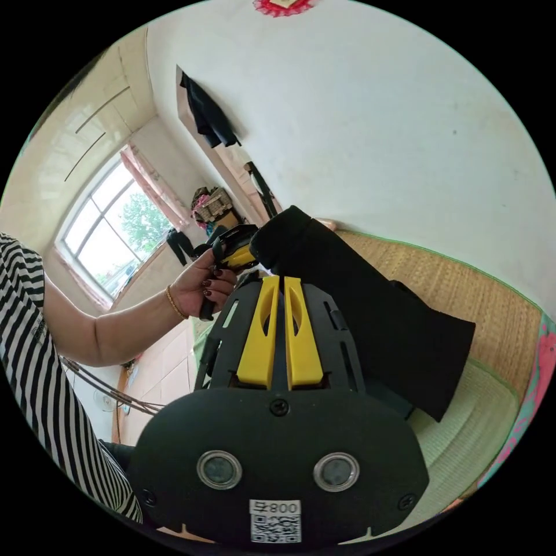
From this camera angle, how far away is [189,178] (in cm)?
265.2

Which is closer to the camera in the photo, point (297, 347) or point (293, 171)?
point (297, 347)

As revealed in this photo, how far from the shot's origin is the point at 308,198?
38.78 inches

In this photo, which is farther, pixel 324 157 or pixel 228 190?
pixel 228 190

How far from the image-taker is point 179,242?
9.770ft

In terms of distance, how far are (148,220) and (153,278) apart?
4.204ft

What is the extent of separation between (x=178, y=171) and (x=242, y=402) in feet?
13.11

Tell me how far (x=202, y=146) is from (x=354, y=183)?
2.33 m

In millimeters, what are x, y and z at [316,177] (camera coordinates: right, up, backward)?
(190, 575, -771)

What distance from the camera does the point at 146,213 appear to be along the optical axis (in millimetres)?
2648

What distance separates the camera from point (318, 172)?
2.401ft

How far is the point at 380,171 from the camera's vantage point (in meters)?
0.44

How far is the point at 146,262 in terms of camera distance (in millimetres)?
2834

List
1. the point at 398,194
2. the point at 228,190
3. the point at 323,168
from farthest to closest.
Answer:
the point at 228,190 → the point at 323,168 → the point at 398,194

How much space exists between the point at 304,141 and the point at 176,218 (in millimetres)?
3210

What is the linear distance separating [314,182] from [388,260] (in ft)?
1.93

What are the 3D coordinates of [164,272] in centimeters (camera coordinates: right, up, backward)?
(-257.4, 24.3, -307.4)

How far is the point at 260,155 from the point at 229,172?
134.5 cm

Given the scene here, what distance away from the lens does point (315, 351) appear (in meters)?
0.07

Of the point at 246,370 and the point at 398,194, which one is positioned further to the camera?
the point at 398,194

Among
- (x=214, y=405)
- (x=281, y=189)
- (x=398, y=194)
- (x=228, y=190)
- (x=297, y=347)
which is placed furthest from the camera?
(x=228, y=190)

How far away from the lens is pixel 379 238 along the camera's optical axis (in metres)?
0.71

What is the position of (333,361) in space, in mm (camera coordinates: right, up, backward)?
(23, -34, -65)
